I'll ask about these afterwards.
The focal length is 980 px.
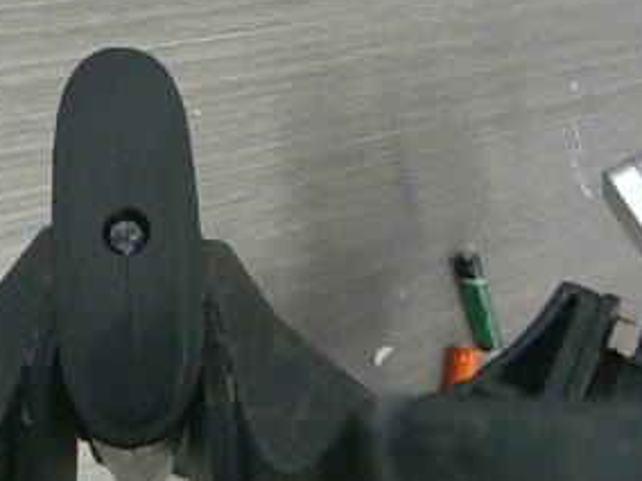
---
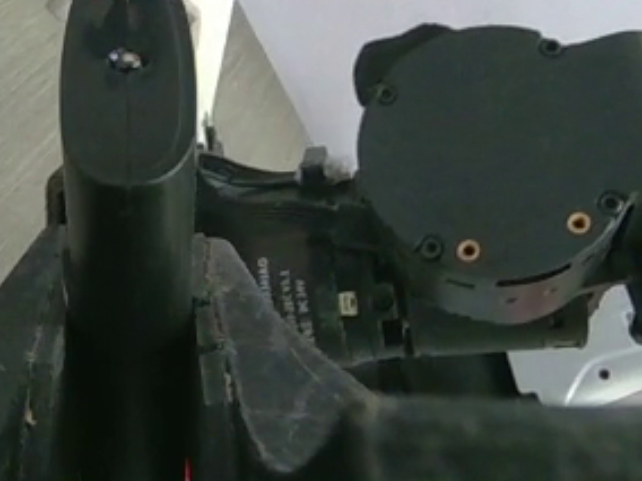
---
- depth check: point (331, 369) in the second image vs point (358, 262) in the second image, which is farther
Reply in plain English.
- Ranking point (331, 369) in the second image and point (358, 262) in the second image by depth, the farther comes out as point (358, 262) in the second image.
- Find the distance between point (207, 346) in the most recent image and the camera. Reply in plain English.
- The estimated depth of point (207, 346) in the most recent image from the camera is 3.9 in.
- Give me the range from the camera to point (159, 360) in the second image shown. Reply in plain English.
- The camera is separated from point (159, 360) in the second image shown by 4.1 in.
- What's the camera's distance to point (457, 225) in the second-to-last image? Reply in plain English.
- The distance between the camera and point (457, 225) in the second-to-last image comes out to 17.9 in.
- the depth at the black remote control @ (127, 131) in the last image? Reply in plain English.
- The black remote control @ (127, 131) in the last image lies at roughly 3.7 in from the camera.
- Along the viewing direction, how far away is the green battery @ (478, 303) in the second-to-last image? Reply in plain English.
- The z-distance from the camera to the green battery @ (478, 303) in the second-to-last image is 17.7 in.
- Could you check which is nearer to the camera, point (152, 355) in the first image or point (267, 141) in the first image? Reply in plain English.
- Checking point (152, 355) in the first image against point (267, 141) in the first image, the one with less depth is point (152, 355) in the first image.
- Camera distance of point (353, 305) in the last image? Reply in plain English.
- Point (353, 305) in the last image lies at roughly 10.9 in from the camera.
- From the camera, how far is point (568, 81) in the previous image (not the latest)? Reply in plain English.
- In camera coordinates, point (568, 81) in the previous image (not the latest) has a depth of 19.5 in.
